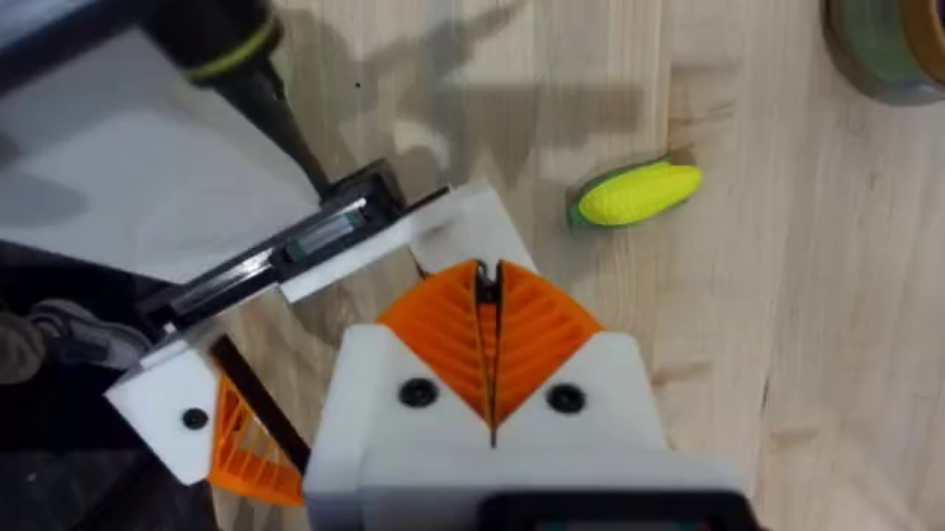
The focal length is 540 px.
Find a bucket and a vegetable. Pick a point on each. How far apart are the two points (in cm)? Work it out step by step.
Bucket: at (894, 43), depth ≈ 29.6 cm
Vegetable: at (635, 192), depth ≈ 35.2 cm
Offset in the image plane ≈ 14.6 cm
Depth offset = 35.2 − 29.6 = 5.6 cm
Total distance = √(offset in the image plane² + depth offset²) = √(14.6² + 5.6²) = 15.6 cm
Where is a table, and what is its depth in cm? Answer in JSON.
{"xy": [739, 368], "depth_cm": 41.7}
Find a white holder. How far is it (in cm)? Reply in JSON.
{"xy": [442, 221], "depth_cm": 20.0}
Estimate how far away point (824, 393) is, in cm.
42.3
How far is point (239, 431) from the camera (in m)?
0.24
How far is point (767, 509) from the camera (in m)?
0.45
